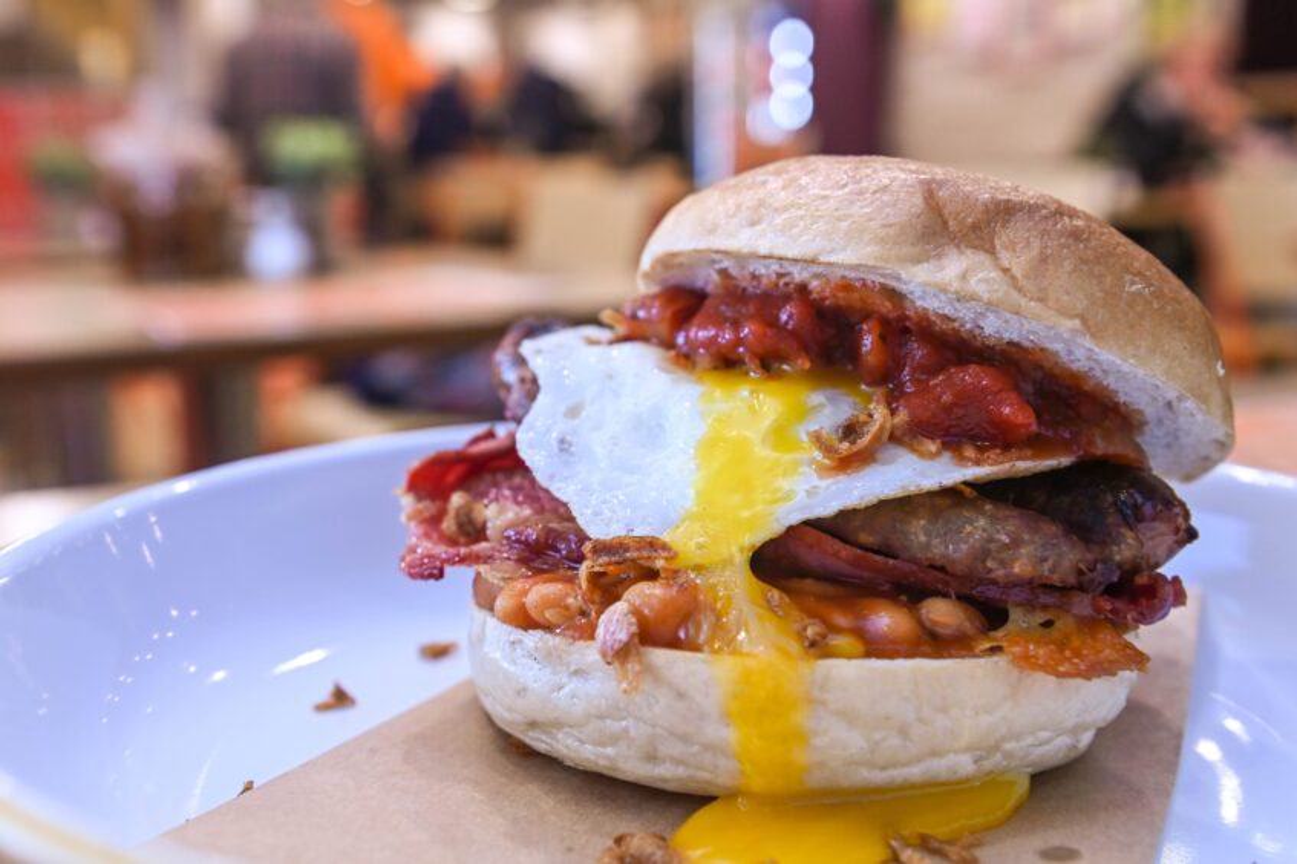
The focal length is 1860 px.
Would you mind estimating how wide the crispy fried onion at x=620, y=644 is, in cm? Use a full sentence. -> The real-world width of the crispy fried onion at x=620, y=644 is close to 0.7 centimeters.
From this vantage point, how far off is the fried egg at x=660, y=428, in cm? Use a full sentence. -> Along the camera's viewing axis, the fried egg at x=660, y=428 is 29.9 centimeters out.
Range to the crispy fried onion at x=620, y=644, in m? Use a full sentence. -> The crispy fried onion at x=620, y=644 appears at a camera distance of 0.276 meters.
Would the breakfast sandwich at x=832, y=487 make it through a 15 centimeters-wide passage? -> yes
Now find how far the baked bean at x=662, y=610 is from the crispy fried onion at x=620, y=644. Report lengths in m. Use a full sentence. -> Between the crispy fried onion at x=620, y=644 and the baked bean at x=662, y=610, the distance is 0.008 meters.
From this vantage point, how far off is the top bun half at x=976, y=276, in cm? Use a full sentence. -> The distance from the camera to the top bun half at x=976, y=276 is 28.4 centimeters.
